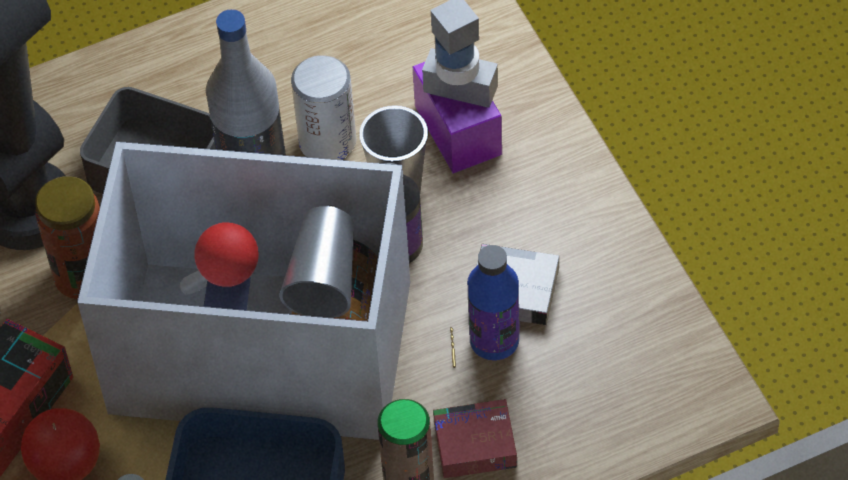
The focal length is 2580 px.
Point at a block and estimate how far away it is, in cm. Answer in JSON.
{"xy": [459, 126], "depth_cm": 286.4}
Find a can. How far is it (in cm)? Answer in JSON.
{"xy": [324, 108], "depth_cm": 284.6}
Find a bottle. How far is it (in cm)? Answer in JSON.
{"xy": [493, 305], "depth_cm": 269.1}
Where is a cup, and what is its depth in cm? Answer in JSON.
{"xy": [396, 140], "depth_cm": 288.1}
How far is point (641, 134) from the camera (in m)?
4.09
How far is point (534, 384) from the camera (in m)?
2.76
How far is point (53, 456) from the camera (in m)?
2.66
